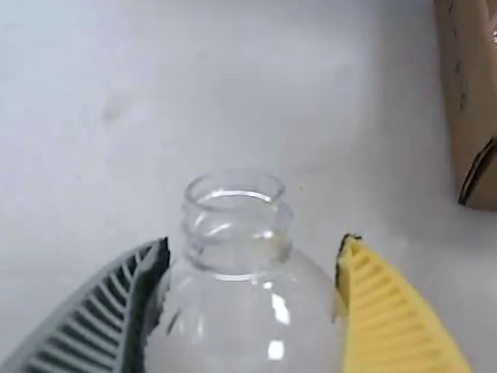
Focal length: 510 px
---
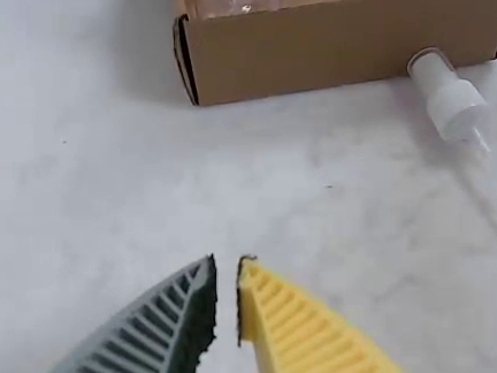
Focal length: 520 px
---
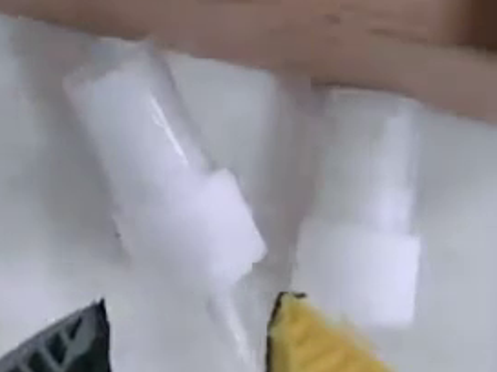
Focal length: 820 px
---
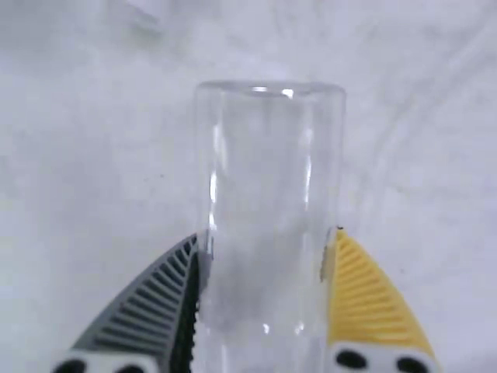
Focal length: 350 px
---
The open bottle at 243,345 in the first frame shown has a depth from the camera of 3.9in.
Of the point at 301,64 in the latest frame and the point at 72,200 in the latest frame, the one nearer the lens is the point at 301,64 in the latest frame.
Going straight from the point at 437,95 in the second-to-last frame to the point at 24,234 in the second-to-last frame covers 3.4in.
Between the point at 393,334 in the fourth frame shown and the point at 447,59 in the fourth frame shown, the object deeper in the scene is the point at 447,59 in the fourth frame shown.
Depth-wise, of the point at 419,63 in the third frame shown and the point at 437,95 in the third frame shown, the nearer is the point at 419,63 in the third frame shown.
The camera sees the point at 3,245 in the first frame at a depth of 9.0in.
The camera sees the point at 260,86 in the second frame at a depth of 9.6in.
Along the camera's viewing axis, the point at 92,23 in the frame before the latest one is 5.9in out.
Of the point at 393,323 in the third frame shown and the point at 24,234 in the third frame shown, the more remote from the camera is the point at 393,323 in the third frame shown.
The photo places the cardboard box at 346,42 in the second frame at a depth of 9.1in.
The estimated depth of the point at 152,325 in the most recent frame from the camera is 3.4in.
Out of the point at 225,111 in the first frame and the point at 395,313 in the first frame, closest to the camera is the point at 395,313 in the first frame.
